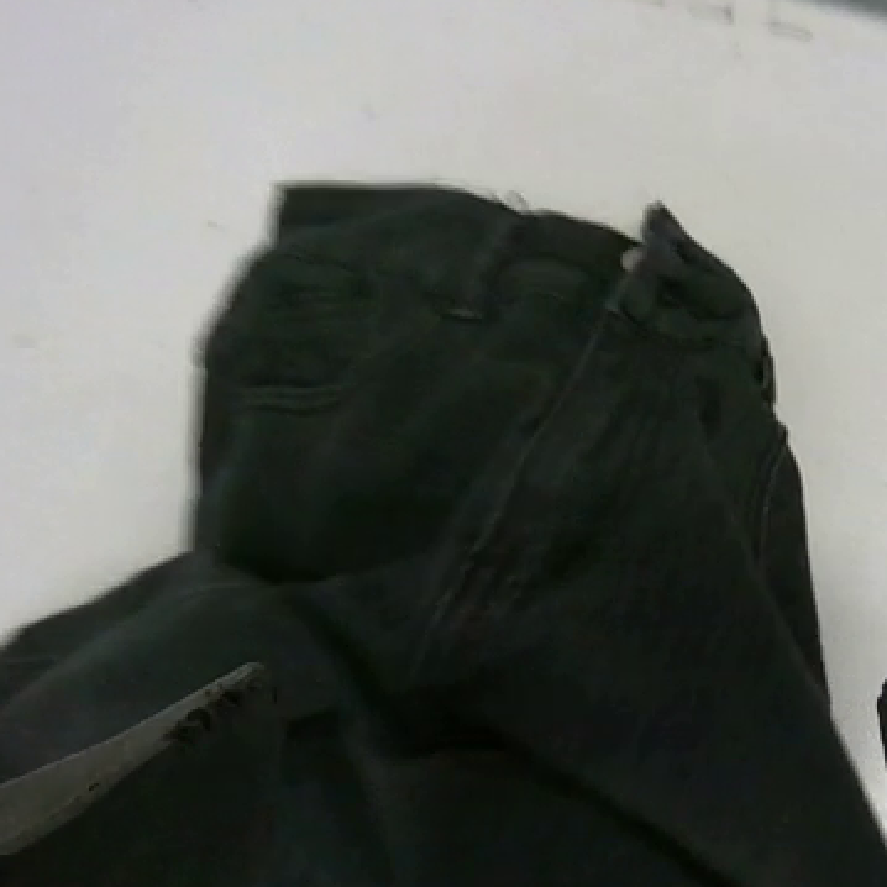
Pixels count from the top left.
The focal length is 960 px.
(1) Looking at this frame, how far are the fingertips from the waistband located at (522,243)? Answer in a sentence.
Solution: That's about 237 mm.
